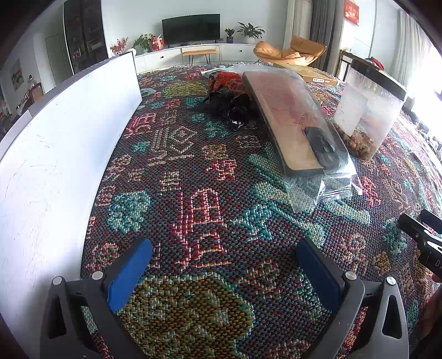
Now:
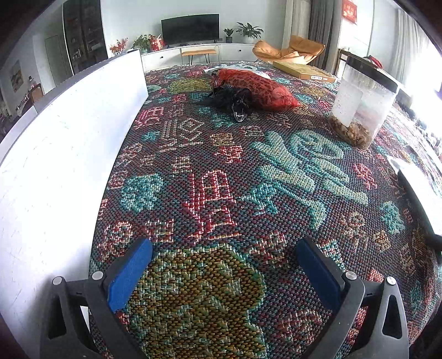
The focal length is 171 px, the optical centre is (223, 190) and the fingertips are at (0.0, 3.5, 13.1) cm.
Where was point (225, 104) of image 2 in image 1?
[221, 111]
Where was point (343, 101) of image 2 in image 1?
[346, 108]
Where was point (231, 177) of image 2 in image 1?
[223, 196]
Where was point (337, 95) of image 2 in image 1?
[340, 100]
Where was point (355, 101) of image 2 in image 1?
[360, 108]
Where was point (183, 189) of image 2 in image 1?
[171, 210]
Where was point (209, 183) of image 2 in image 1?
[198, 203]
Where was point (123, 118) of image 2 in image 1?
[114, 126]
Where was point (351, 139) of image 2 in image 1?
[353, 149]
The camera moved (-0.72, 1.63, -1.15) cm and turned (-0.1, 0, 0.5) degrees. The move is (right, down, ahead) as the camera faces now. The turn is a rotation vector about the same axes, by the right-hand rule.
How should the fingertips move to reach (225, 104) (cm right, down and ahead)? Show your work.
Match in image 1: (221, 111)
Lens distortion: small
Without the rotation = (221, 111) rotated by (0.1, 0, -0.5) degrees = (220, 111)
Disparity in y = 111 − 104 = 7 px, too small to triangulate
Estimated depth ≈ 20.6 cm
Right of the camera ≈ 0.3 cm
Down from the camera ≈ -11.2 cm
Offset = (right, down, depth) − fingertips = (0.3, -11.2, 20.6) − (0.0, 3.5, 13.1) = (0.3, -14.7, 7.5) cm
Is that point where the fingertips would close? no
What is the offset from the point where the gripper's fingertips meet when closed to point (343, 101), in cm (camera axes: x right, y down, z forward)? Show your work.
Match in image 1: (346, 108)
Lens distortion: too large to triangulate
Estimated depth ≈ 16.3 cm
Right of the camera ≈ 16.1 cm
Down from the camera ≈ -11.8 cm
Offset = (right, down, depth) − fingertips = (16.1, -11.8, 16.3) − (0.0, 3.5, 13.1) = (16.1, -15.3, 3.2) cm
Is that point where the fingertips would close? no
